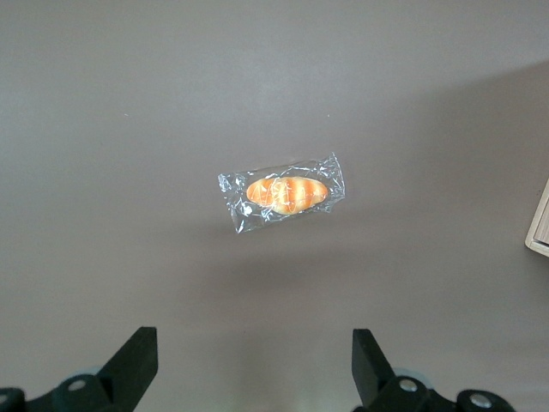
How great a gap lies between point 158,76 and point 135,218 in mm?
235

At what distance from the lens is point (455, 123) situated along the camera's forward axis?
0.54 metres

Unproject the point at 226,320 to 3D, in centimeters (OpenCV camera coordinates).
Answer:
(-9.1, 19.9, 60.1)

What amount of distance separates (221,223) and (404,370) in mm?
438

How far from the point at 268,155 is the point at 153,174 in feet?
0.64

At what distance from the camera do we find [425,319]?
60.3 centimetres

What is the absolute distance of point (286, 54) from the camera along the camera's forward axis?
520 millimetres

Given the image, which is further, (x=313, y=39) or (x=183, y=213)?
(x=183, y=213)

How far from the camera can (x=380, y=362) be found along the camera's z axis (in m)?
0.11

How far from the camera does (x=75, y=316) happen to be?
601 millimetres

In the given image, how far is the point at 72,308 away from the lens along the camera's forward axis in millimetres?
598

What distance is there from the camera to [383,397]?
0.328 ft

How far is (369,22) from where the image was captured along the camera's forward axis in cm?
51.1

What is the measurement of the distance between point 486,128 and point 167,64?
1.722ft

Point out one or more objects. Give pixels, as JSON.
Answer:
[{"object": "box", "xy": [540, 227]}]

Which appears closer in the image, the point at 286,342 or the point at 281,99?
the point at 281,99

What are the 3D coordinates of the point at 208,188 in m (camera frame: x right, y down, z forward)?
(-0.114, -0.037, 0.557)
